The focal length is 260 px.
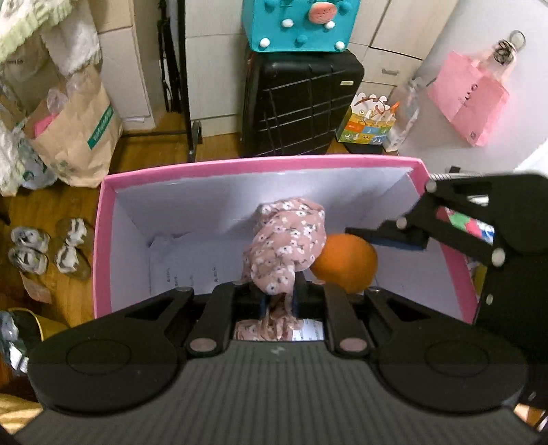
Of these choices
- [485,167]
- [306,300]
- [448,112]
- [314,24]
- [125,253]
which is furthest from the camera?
[448,112]

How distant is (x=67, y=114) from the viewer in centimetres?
50.7

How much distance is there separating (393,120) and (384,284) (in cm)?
110.6

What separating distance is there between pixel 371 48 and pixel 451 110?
0.403 metres

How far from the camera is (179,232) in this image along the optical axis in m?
0.183

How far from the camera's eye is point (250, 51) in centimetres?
62.9

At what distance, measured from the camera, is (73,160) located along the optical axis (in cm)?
59.3

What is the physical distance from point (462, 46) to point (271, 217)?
3.797ft

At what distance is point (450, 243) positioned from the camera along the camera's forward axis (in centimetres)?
10.2

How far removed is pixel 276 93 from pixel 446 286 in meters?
0.670

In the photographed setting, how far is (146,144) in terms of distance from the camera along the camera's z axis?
101.6 cm

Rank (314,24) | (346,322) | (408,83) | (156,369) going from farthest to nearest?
(408,83) → (314,24) → (346,322) → (156,369)

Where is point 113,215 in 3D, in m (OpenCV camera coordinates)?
(-0.087, 0.002, 0.116)

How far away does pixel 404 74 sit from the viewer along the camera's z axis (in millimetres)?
979

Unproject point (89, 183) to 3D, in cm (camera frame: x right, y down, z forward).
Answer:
(-64.4, -9.5, 70.5)

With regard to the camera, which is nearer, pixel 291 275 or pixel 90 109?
pixel 291 275

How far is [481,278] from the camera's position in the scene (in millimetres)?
236

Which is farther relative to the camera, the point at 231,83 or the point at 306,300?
the point at 231,83

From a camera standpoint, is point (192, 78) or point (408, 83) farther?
point (408, 83)

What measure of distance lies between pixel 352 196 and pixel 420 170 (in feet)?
0.184

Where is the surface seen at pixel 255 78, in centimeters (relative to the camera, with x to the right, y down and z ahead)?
(-5.9, -37.3, 64.9)

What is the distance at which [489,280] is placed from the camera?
0.081m

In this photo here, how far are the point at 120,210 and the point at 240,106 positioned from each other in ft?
3.050
